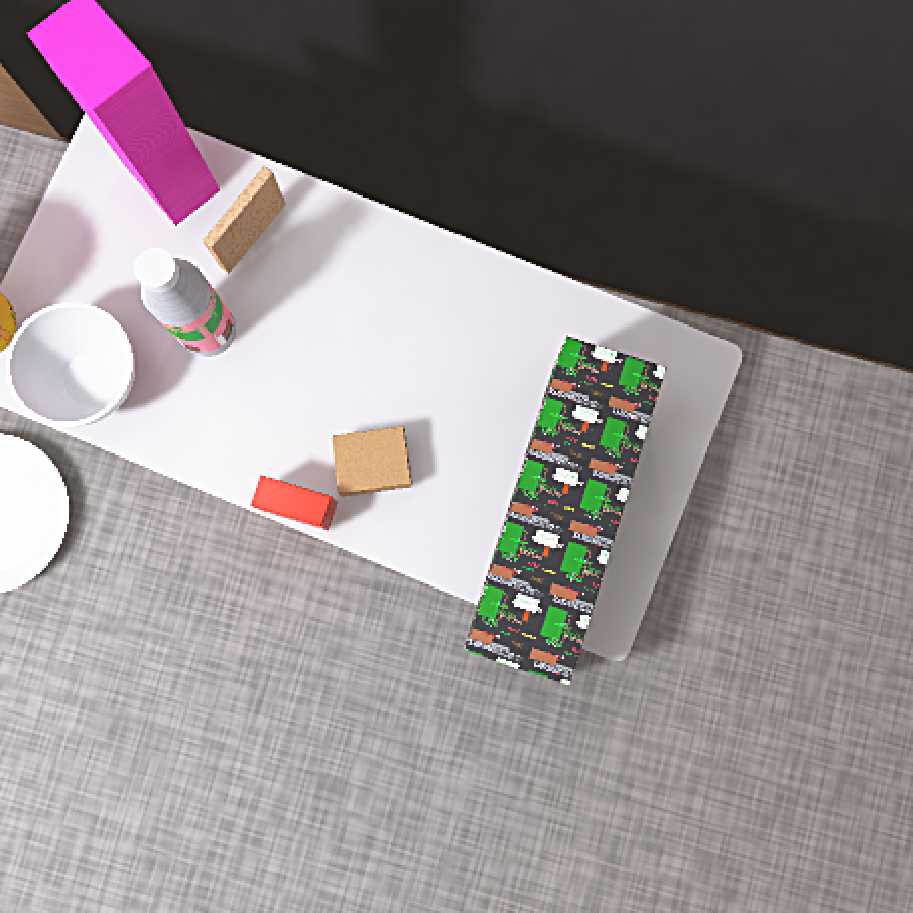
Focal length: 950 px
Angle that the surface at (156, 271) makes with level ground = 0°
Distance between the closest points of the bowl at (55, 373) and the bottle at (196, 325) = 3.2 centimeters
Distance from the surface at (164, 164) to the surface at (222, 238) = 7.3 centimeters
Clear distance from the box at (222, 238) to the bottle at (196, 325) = 2.8 centimeters
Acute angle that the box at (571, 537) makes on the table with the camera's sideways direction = 72°
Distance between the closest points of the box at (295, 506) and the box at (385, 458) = 0.6 centimeters
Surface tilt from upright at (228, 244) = 1°
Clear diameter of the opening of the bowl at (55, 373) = 9.8 centimeters
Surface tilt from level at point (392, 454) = 0°
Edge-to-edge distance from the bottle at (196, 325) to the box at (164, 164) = 7.6 centimeters
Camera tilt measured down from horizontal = 81°
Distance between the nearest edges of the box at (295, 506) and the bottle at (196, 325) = 12.4 centimeters
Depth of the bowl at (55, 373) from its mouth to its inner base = 5.1 centimeters
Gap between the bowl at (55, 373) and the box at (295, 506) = 13.1 centimeters
